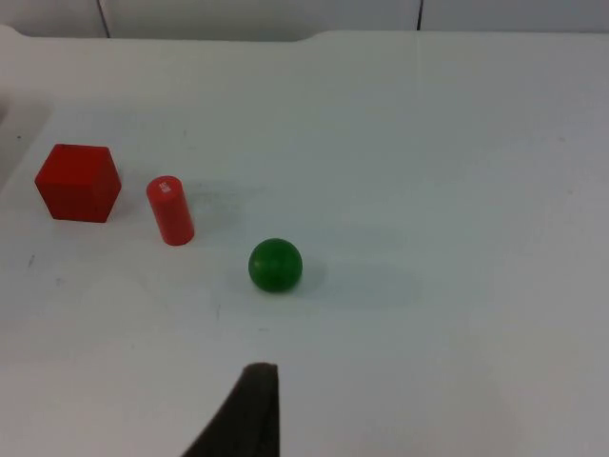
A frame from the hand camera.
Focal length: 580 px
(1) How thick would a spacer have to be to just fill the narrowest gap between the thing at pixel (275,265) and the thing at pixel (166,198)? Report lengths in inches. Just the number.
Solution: 2.8
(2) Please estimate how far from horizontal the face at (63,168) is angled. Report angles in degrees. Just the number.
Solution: 2
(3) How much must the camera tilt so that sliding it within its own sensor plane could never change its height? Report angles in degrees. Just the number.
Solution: 42
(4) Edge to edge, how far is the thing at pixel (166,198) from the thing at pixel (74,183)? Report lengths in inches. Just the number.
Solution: 2.2
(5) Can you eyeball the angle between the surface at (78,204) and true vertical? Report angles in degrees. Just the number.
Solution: 2
